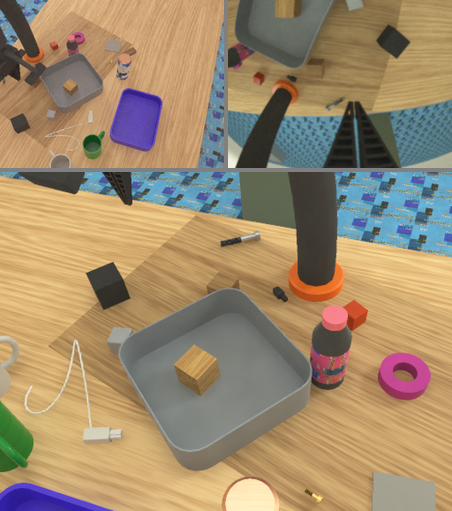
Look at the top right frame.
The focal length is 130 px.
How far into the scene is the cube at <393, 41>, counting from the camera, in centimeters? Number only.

23.3

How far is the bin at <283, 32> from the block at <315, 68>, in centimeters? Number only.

12.6

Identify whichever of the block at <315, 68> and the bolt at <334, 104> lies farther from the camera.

bolt

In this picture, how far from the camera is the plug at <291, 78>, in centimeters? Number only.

34.9

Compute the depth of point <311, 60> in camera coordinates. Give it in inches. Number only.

12.3

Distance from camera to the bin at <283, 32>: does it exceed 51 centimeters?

No.

